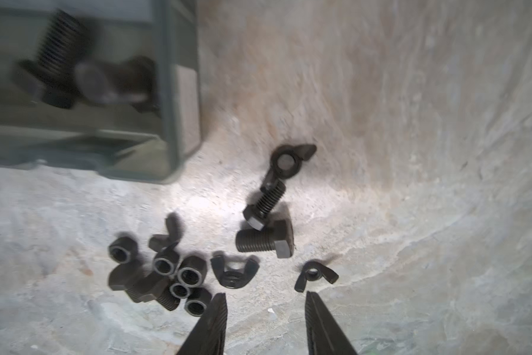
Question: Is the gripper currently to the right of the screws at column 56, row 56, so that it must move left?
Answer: yes

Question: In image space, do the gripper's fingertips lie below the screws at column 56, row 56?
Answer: yes

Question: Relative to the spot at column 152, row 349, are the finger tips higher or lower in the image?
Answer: higher

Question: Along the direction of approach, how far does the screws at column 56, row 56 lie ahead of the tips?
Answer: about 6.6cm

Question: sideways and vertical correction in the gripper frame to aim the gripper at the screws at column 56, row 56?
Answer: left: 11.9cm, then up: 9.9cm

